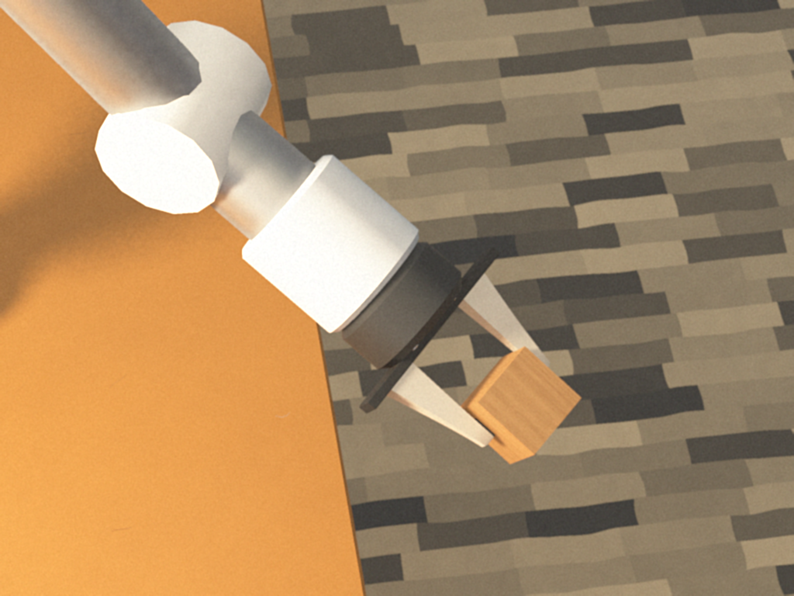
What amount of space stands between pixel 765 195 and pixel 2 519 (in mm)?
1358

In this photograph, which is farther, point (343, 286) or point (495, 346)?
point (495, 346)

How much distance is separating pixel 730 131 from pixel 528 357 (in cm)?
137.4

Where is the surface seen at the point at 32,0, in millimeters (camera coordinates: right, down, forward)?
(-182, -148, 1483)

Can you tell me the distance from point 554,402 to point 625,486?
1.067 metres

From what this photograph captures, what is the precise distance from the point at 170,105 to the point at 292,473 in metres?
0.254

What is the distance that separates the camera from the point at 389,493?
2.640 metres

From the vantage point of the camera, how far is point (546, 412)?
1.592m

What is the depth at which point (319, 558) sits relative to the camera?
1.653 meters

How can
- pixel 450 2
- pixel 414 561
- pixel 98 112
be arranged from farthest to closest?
pixel 450 2, pixel 414 561, pixel 98 112

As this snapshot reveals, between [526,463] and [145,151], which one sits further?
[526,463]

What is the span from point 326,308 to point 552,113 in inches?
54.83

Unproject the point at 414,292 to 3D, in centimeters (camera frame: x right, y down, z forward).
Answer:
(0.9, -0.3, 156.9)

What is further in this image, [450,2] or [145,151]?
[450,2]

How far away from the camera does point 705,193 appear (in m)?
2.876

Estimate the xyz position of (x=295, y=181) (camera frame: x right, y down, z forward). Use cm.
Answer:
(-5.4, -6.2, 157.0)

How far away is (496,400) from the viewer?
5.203 ft

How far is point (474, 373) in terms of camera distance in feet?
8.953

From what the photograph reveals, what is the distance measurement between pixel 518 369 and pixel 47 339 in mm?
314

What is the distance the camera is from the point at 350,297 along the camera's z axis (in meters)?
1.566

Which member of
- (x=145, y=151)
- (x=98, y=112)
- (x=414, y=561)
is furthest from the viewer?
(x=414, y=561)

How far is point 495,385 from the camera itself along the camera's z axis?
5.207 feet

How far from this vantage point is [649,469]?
2662mm
